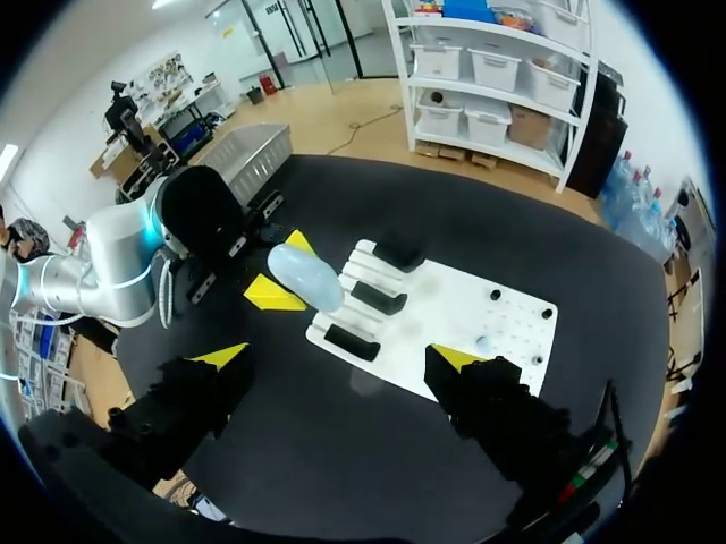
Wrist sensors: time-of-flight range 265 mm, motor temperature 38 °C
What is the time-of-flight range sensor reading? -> 265 mm
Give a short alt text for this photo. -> Robot arm holding a pale blue object over a black table
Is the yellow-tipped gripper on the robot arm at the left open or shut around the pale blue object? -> It is closed on the pale blue object, with a yellow finger on either side.
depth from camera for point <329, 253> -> 35.0cm
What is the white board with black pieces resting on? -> The white board is resting on the black table.
